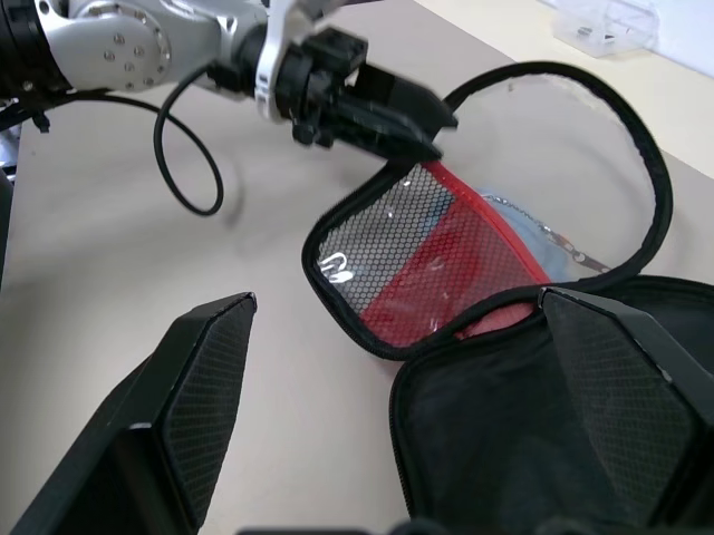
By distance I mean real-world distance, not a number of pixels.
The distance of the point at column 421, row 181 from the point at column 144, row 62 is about 17.8 cm.
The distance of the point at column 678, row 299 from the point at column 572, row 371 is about 25.3 cm.
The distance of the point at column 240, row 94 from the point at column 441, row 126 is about 13.1 cm.
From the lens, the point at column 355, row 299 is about 26.6 cm away.
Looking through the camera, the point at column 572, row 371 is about 9.2 cm away.
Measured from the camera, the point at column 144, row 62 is 25.1 cm away.
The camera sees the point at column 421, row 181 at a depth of 27.5 cm.
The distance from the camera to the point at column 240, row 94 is 28.1 cm.
